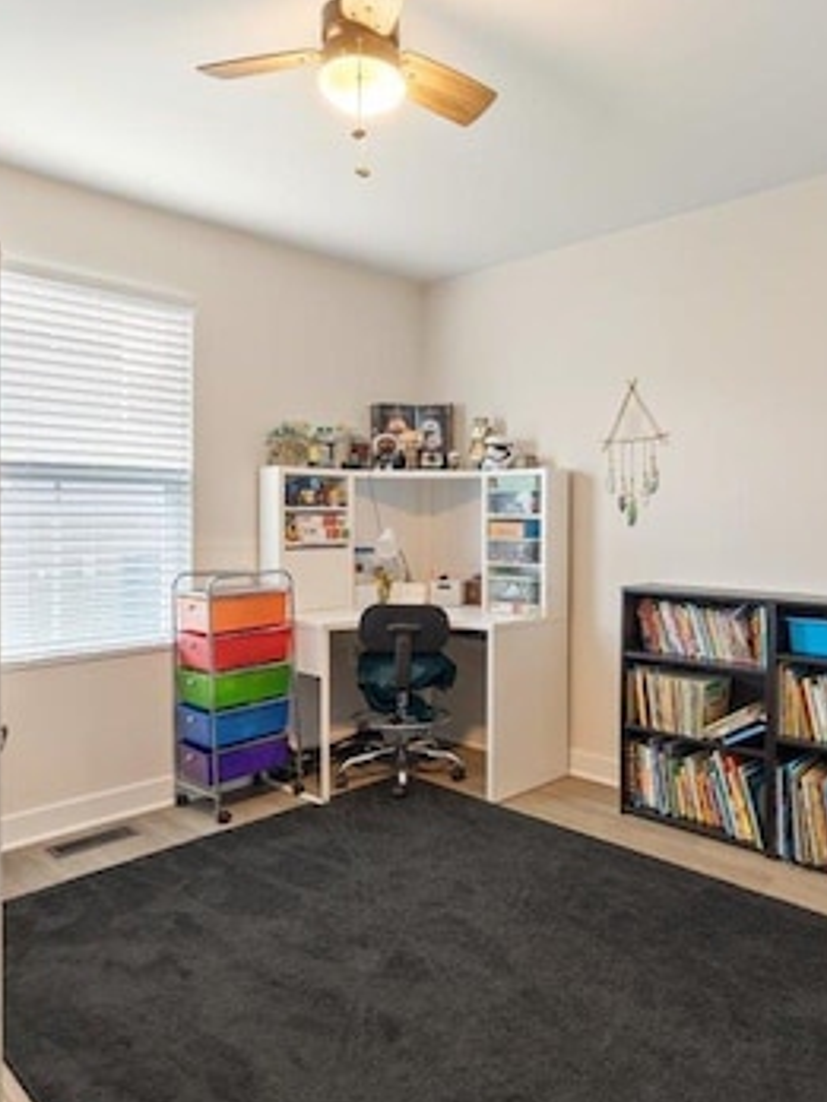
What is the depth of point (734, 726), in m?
3.13
